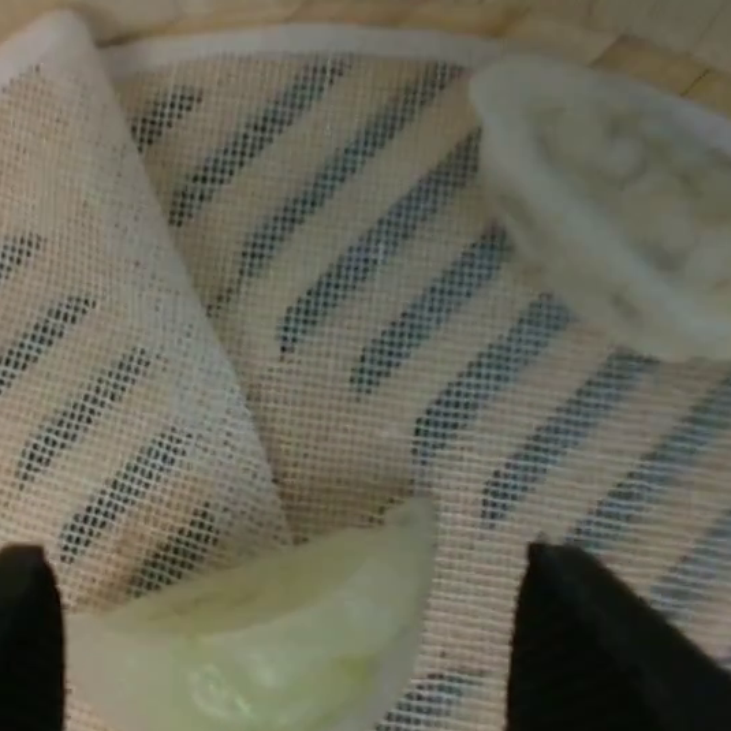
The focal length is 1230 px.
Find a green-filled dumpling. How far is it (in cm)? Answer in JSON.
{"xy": [257, 668], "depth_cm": 16.2}
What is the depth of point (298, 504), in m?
0.191
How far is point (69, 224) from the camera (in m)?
0.199
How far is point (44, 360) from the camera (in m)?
0.196
